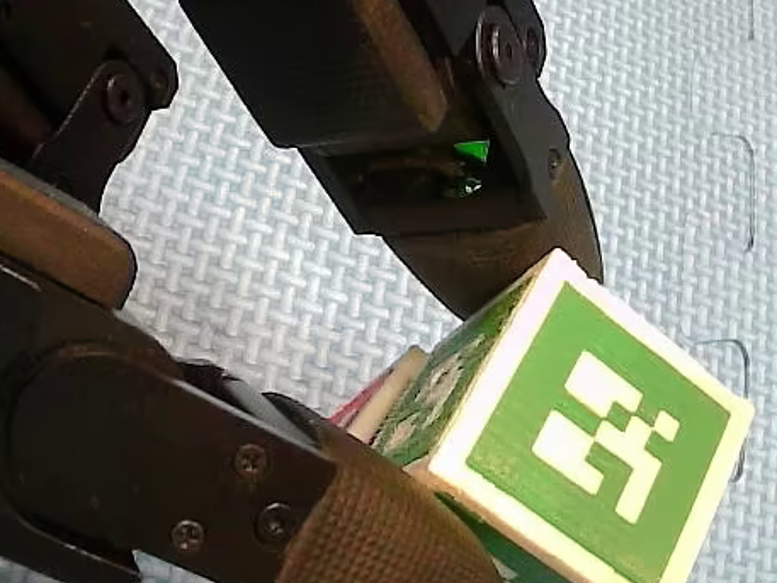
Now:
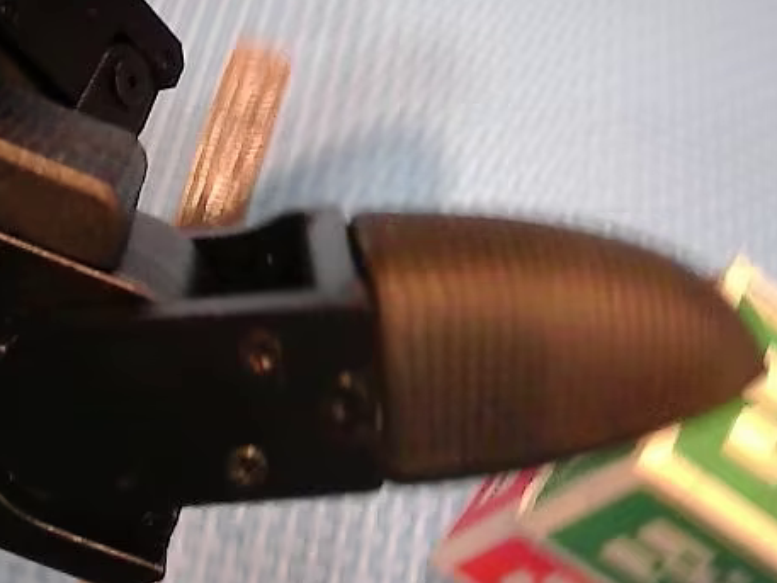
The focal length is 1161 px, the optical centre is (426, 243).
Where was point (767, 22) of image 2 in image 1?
[724, 2]
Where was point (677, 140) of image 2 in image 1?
[615, 114]
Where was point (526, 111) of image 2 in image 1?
hidden
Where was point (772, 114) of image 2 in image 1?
[722, 95]
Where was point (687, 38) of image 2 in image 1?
[635, 11]
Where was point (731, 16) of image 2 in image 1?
out of view
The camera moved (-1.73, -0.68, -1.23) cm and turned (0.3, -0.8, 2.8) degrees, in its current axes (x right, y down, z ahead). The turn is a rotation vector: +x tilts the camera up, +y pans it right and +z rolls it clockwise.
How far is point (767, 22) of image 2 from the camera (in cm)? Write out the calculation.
Same point in image 1: (724, 2)
Lens distortion: too large to triangulate
Depth by eye ≈ 36.6 cm
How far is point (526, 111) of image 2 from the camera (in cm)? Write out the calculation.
Same point in image 1: hidden, so can't triangulate
Depth by eye ≈ 29.9 cm
